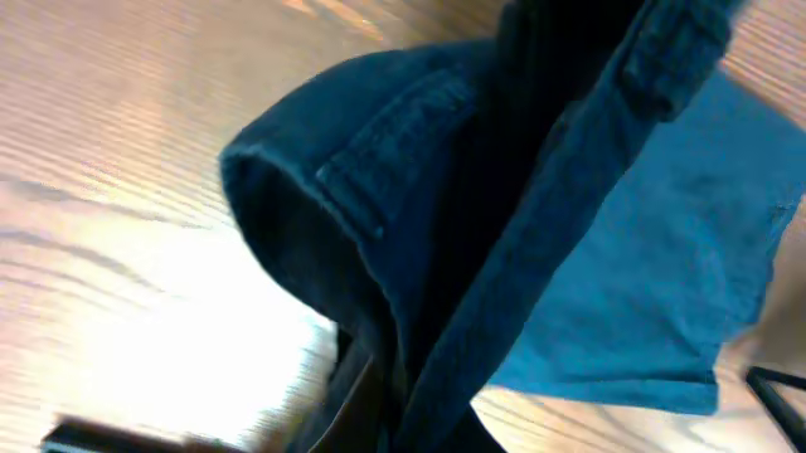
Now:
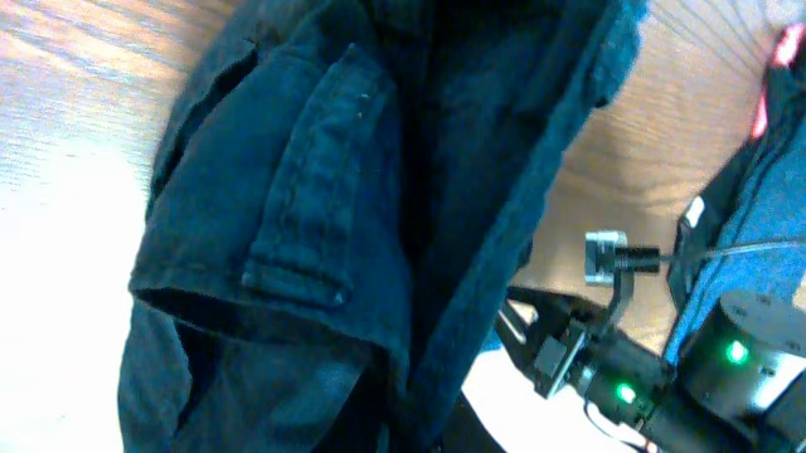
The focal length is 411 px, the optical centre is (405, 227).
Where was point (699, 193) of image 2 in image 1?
out of view
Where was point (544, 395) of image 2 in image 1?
out of view
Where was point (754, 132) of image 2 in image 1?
out of view
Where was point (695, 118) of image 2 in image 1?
out of view
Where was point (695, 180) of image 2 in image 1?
out of view
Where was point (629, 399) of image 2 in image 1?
out of view
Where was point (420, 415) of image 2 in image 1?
on the gripper
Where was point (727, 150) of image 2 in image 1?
out of view
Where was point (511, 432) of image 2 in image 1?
out of view
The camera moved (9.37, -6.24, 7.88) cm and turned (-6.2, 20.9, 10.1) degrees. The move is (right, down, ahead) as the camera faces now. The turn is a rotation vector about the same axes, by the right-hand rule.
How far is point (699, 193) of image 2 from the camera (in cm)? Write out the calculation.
Same point in image 1: out of view, so can't triangulate
Depth ≈ 52.5 cm
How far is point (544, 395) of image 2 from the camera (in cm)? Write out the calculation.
Same point in image 1: out of view, so can't triangulate
Depth ≈ 29.9 cm
